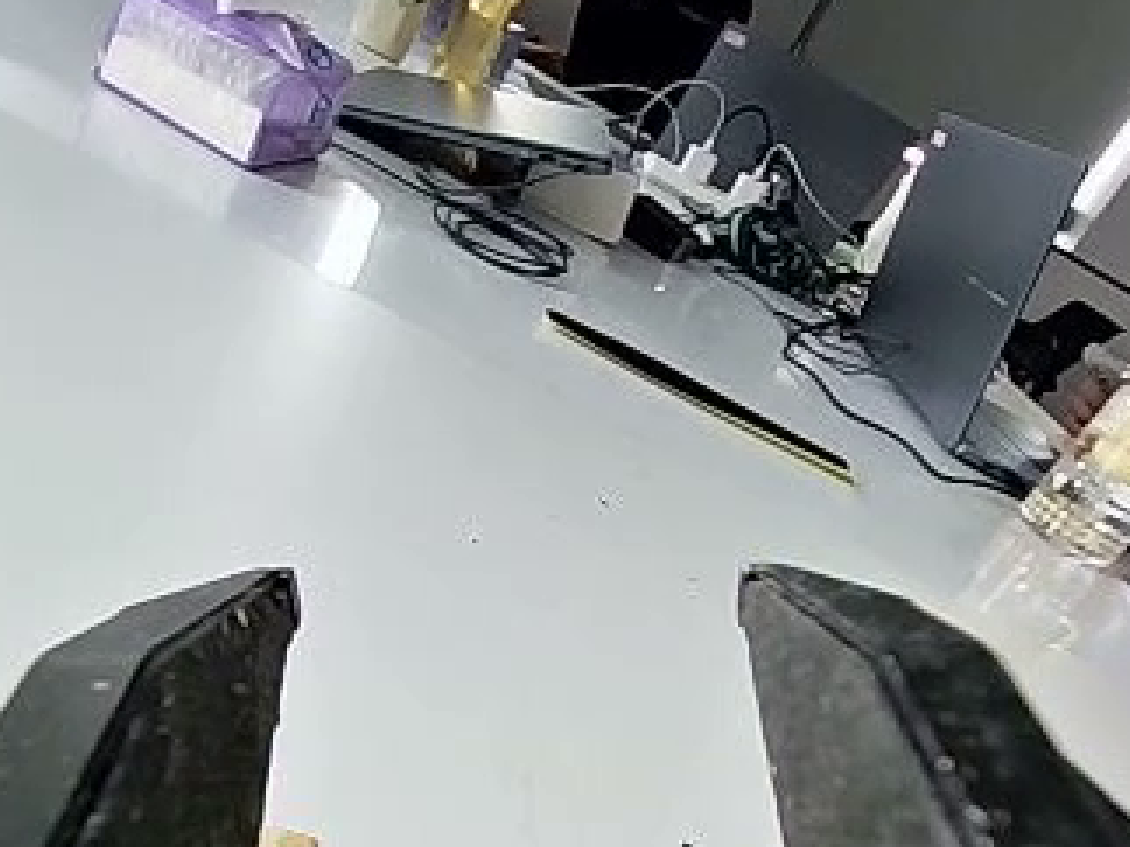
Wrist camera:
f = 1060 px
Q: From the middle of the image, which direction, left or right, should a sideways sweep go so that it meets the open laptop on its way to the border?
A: right
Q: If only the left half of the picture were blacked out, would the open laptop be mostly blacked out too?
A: no
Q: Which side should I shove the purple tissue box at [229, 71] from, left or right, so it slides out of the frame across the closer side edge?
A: right
